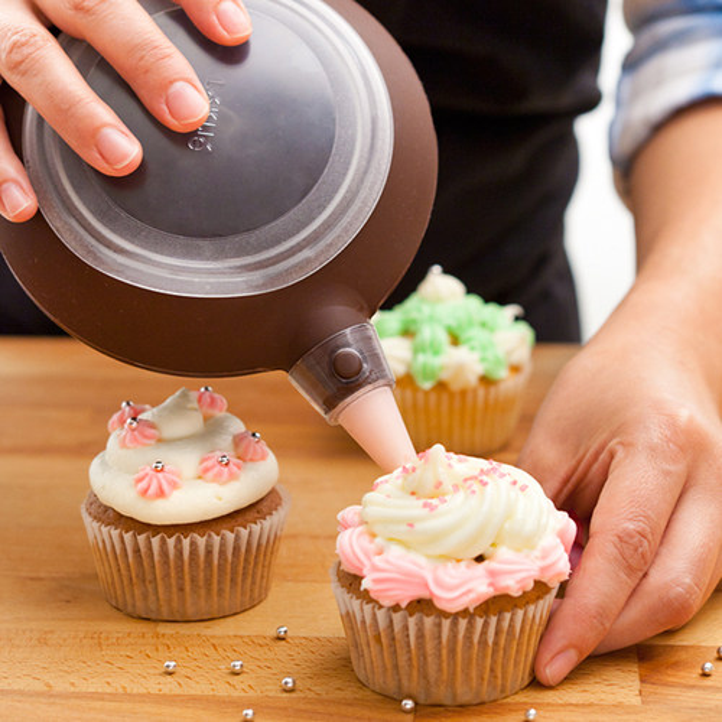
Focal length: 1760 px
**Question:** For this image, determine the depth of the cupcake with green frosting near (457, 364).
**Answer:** The cupcake with green frosting near (457, 364) sits about 74.1 centimetres away.

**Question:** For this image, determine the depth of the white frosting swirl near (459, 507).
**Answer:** The white frosting swirl near (459, 507) sits about 50.8 centimetres away.

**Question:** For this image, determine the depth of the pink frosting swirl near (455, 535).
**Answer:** The pink frosting swirl near (455, 535) sits about 50.4 centimetres away.

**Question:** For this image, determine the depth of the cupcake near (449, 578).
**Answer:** The cupcake near (449, 578) sits about 50.3 centimetres away.

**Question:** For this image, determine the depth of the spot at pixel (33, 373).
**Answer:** The spot at pixel (33, 373) sits about 79.1 centimetres away.

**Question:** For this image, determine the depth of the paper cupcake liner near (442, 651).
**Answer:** The paper cupcake liner near (442, 651) sits about 51.5 centimetres away.

